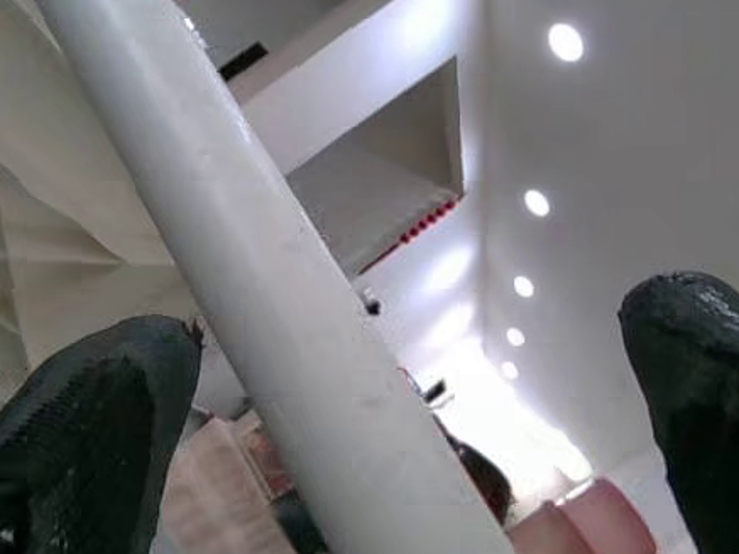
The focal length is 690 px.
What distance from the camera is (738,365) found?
74 millimetres

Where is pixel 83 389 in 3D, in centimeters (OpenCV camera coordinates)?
(-3.0, 1.2, 7.1)

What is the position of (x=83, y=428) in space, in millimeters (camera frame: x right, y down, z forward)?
(-28, 15, 68)

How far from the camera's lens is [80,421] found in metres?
0.068

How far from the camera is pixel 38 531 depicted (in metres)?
0.062

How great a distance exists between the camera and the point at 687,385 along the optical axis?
3.25 inches

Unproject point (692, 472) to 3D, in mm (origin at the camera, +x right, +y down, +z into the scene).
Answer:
(38, 23, 82)

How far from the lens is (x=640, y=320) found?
0.093 m

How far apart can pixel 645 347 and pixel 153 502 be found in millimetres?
67

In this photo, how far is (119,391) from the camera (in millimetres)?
75

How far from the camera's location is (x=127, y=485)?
0.079 m

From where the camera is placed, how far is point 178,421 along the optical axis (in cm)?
9.5

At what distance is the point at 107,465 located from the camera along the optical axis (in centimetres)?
7.3
